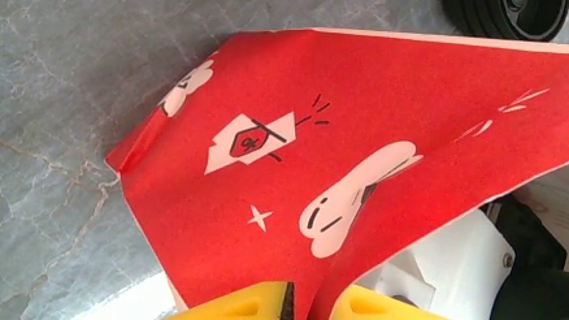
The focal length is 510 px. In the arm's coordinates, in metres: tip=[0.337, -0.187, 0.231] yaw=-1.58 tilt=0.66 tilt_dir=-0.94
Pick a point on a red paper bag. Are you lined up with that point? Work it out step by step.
Red paper bag: at (309, 151)
Where the gripper would land, going straight down: (97, 154)
Error right in the image ≈ 0.031 m
Error up in the image ≈ 0.020 m
Image right, in the arm's axes = (cos(yaw), sin(yaw)) = (cos(-1.58), sin(-1.58)) = (-0.009, -1.000)
Image up, in the arm's axes = (-sin(yaw), cos(yaw)) = (1.000, -0.009)
Move = error right × image right + error up × image up = 0.031 × (-0.009, -1.000) + 0.020 × (1.000, -0.009) = (0.020, -0.031) m
Target = tip + move = (0.337, -0.187) + (0.020, -0.031) = (0.357, -0.218) m
Distance to move = √(0.020² + (-0.031)²) = 0.037 m
Lined up (within 0.02 m)? 0.037 ≥ 0.02, so no
